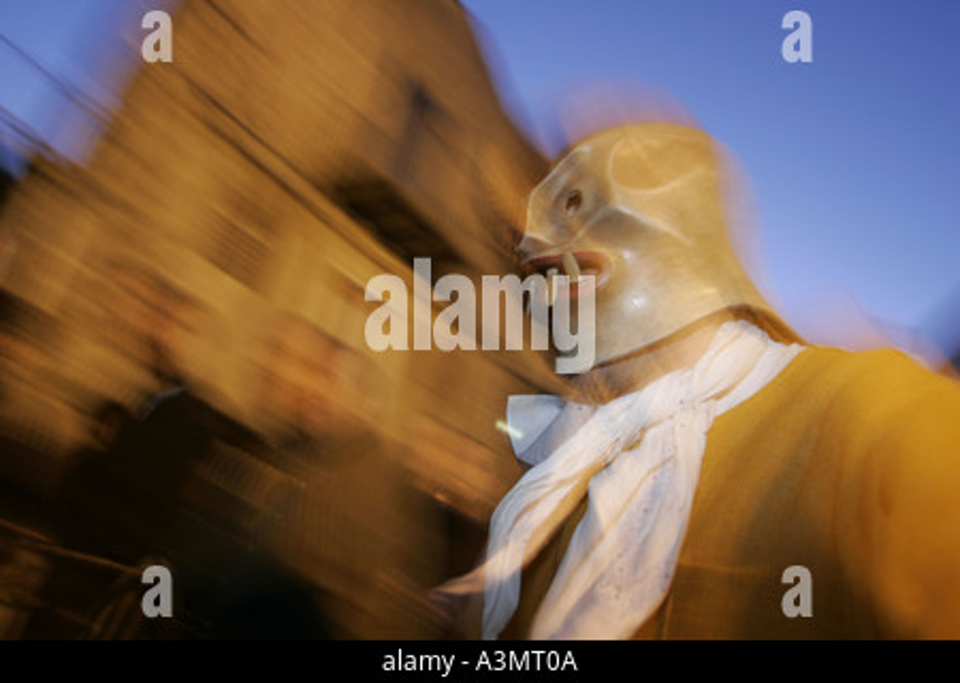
Need the farther of the white scarf at pixel (621, 496) and pixel (201, 538) from the camera.
A: the white scarf at pixel (621, 496)
B: pixel (201, 538)
B
Work out which of pixel (679, 216) and pixel (99, 457) is closer to the camera.
A: pixel (99, 457)
B: pixel (679, 216)
B
Using depth, how far is pixel (679, 216) from the white scarf at pixel (621, 496)?
A: 413 mm
B: 195 mm
C: 92 mm
D: 877 mm
A
At what distance from the camera does pixel (84, 212) appear?
A: 581 mm
B: 1989 mm
C: 1075 mm
C
